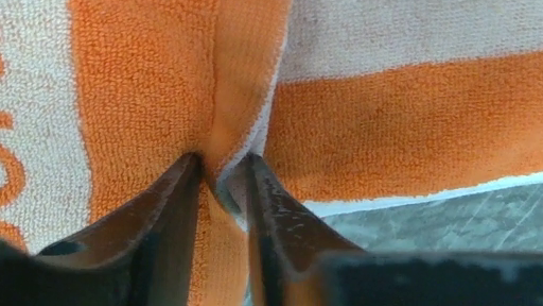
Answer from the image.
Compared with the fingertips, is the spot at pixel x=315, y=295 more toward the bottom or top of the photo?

bottom

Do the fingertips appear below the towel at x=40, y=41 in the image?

yes

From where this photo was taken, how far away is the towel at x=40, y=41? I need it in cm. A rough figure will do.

around 12 cm

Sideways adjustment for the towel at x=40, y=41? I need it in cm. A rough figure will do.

left 5 cm

